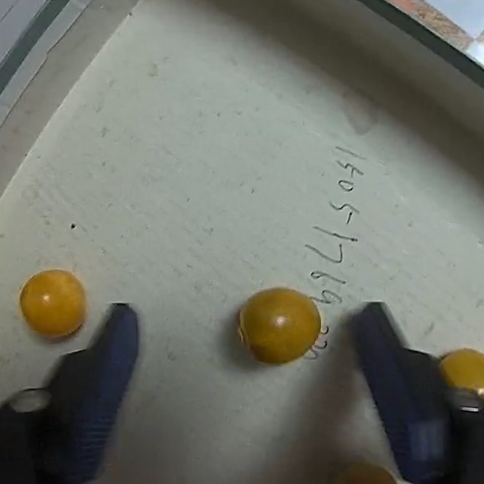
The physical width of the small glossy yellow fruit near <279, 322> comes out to 2cm.
